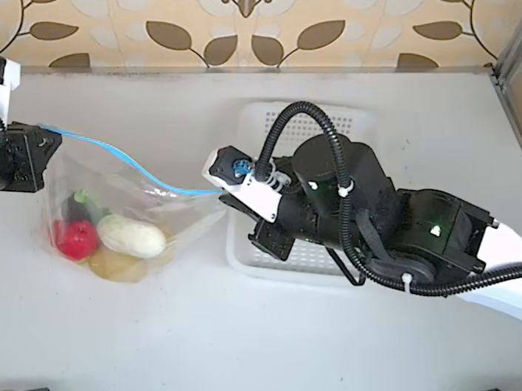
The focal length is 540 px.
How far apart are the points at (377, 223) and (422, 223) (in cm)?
3.7
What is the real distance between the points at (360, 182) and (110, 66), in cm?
89.2
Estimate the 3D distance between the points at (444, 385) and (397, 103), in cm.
61.4
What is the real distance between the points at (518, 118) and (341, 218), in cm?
92.8
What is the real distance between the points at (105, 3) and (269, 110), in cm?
40.8
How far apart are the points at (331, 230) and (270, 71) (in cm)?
79.2
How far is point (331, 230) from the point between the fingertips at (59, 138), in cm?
34.6
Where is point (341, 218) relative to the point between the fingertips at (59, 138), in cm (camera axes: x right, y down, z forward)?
29.7, 6.6, -18.5
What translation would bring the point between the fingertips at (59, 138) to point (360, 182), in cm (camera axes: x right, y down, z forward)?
31.1, 3.3, -19.3
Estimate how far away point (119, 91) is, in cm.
122.3
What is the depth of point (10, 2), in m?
1.124
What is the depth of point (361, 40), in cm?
119.9
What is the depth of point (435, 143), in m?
1.103
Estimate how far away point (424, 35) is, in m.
1.188
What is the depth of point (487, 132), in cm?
111.6
